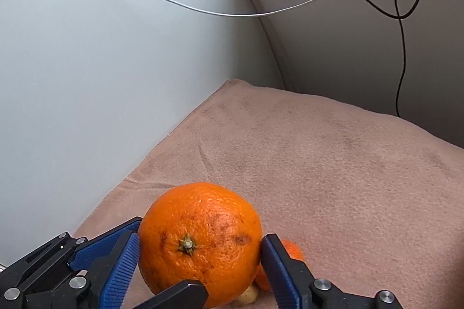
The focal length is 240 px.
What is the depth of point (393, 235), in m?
0.14
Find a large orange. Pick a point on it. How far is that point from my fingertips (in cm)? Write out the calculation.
Where the fingertips would meet: at (199, 241), depth: about 12.9 cm
Large orange: at (200, 232), depth: about 10.8 cm
Ahead = object depth - fingertip depth = 10.8 - 12.9 = -2.1 cm
Right of the fingertips: about 0.0 cm
Down from the fingertips: about -1.0 cm
Total distance = sqrt(ahead^2 + right^2 + down^2) = sqrt((-2.1)^2 + 0.0^2 + (-1.0)^2) = 2.3 cm
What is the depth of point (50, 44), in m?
0.21
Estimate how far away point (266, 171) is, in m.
0.24
